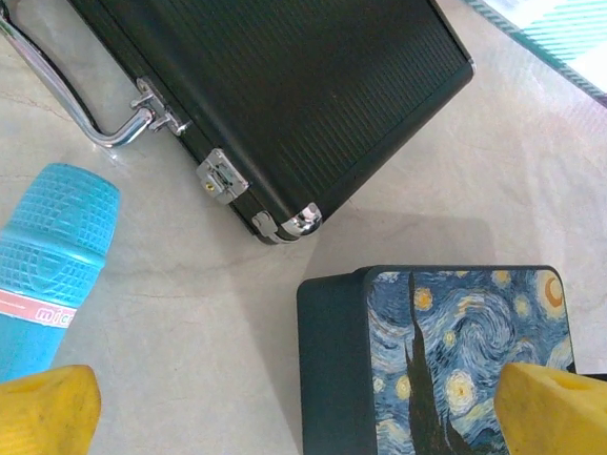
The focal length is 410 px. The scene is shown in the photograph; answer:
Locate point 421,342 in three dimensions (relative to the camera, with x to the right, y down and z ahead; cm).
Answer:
(6.2, 6.0, 21.7)

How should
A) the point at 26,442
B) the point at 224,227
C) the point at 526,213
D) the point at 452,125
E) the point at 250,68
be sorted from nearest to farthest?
1. the point at 26,442
2. the point at 250,68
3. the point at 224,227
4. the point at 452,125
5. the point at 526,213

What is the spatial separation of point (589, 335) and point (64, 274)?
1.565 feet

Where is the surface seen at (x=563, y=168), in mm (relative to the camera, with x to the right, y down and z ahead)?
(286, -65, 460)

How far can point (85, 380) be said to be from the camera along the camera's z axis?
8.7cm

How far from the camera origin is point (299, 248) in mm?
279

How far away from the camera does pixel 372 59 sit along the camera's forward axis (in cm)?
25.2

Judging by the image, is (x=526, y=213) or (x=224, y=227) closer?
(x=224, y=227)

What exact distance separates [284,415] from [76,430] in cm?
18.8

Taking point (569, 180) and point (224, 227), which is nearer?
point (224, 227)

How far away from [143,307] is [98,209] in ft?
0.21

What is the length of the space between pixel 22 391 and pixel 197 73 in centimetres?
16.2

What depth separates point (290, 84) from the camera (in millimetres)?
220

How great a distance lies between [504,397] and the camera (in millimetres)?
91

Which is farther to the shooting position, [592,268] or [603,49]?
[603,49]

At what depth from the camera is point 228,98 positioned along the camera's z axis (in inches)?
7.93

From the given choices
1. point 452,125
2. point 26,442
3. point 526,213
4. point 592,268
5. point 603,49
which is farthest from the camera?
point 603,49

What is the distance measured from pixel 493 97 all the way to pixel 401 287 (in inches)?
11.68

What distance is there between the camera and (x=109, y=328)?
214mm

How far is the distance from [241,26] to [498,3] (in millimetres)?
371

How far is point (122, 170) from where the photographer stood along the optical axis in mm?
232

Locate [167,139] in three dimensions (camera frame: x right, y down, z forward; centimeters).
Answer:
(-8.2, -5.3, 24.8)

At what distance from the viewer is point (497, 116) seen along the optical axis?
1.368 feet
